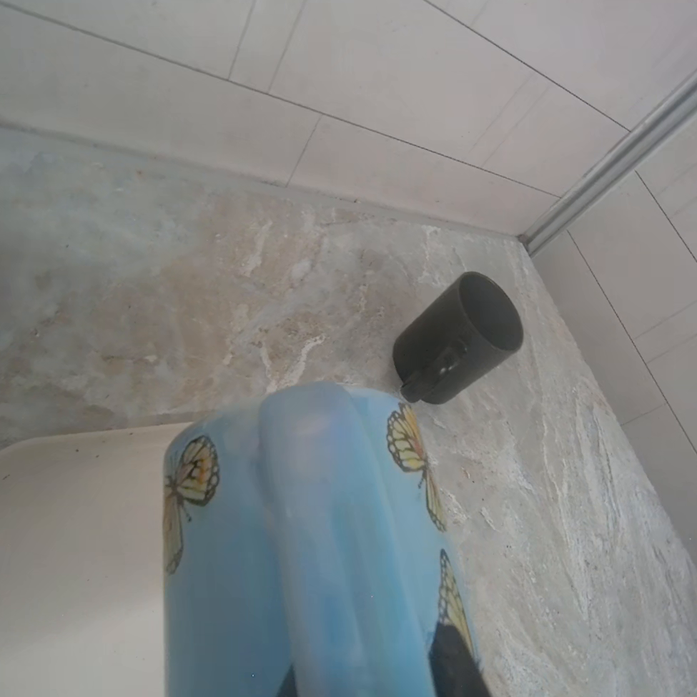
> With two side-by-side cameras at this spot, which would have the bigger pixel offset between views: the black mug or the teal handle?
the teal handle
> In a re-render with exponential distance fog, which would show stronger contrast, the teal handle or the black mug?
the teal handle
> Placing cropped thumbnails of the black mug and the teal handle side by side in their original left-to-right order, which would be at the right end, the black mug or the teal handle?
the black mug
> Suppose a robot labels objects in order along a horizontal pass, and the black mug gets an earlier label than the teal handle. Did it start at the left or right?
right
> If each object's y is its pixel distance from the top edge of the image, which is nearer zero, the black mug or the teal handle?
the black mug
